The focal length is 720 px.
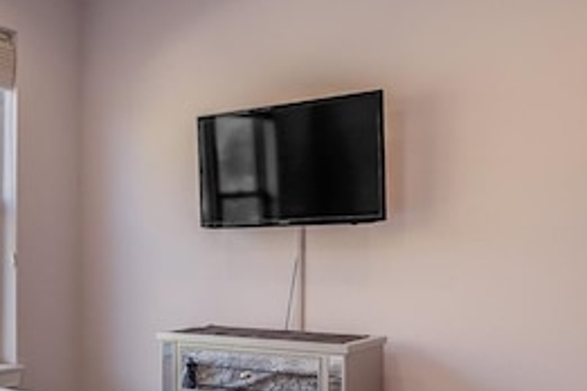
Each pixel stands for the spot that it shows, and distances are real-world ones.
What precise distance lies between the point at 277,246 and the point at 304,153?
0.48 meters

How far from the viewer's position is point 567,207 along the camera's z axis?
2887 millimetres

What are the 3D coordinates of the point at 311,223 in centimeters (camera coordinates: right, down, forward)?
(6, 13, 318)

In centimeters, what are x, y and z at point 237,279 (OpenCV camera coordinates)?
(-28, 41, 352)

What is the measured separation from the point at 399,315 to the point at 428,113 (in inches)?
33.2

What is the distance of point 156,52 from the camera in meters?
3.86

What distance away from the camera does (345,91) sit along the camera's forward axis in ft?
11.0

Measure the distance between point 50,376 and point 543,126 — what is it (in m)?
2.66

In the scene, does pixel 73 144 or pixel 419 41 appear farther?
pixel 73 144

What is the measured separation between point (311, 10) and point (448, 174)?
993 mm

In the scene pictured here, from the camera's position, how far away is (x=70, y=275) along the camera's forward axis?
394 cm

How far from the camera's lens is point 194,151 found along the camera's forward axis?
12.1ft

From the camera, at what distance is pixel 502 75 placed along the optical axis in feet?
10.0

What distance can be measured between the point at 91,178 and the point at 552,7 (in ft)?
7.83

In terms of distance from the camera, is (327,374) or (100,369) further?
(100,369)

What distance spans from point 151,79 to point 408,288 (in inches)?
68.7

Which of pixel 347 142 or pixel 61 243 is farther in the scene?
pixel 61 243

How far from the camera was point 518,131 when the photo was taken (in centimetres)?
300

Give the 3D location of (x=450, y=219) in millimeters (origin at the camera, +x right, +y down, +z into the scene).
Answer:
(612, 106, 3086)

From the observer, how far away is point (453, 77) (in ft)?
10.3

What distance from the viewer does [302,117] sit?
323cm
